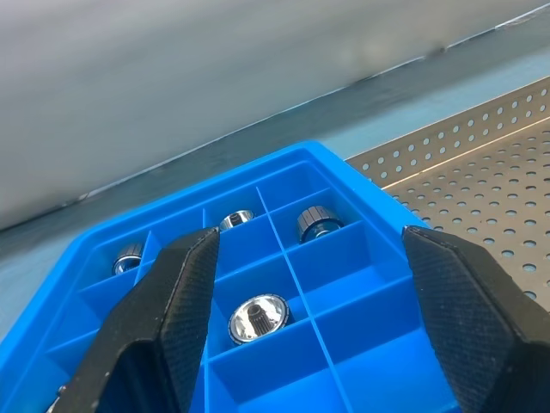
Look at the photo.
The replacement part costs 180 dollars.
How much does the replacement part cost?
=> 180 dollars
Does the spot near (259,317) sit beyond the 3 in mark from the camera?
=> yes
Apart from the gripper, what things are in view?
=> There is a blue tray with compartments, some small round metal parts, and a metal surface full of holes.
Next: point (389,249) or point (133,231), which is closer to the camera?
=> point (389,249)
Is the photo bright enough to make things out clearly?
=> Yes, the scene is well lit and things are easy to make out.
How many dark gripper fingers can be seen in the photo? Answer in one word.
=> Two
Point (289,90) vs point (307,322), which is nearer the lens?
=> point (307,322)
